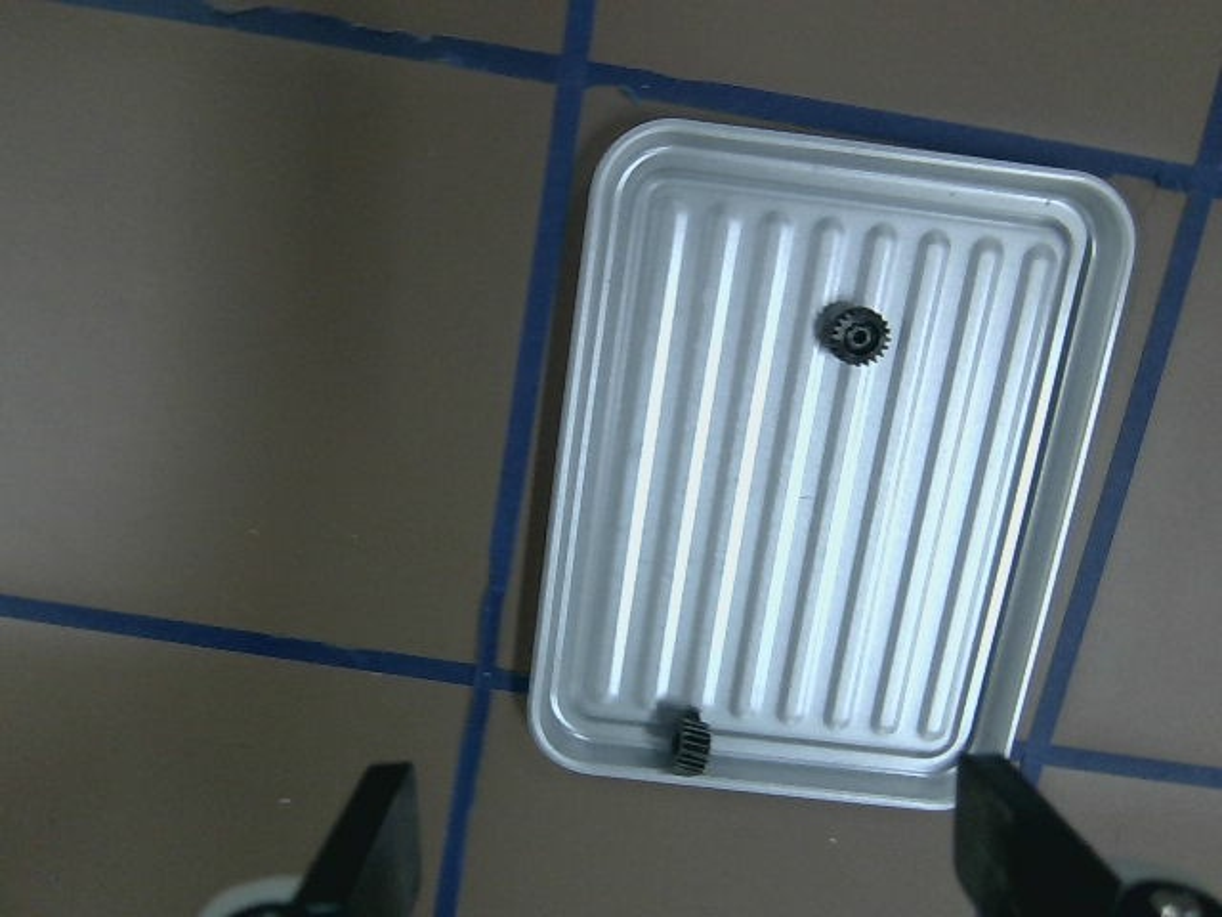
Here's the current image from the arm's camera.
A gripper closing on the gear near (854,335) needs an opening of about 0.026 m.
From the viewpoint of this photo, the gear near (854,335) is 0.337 m away.
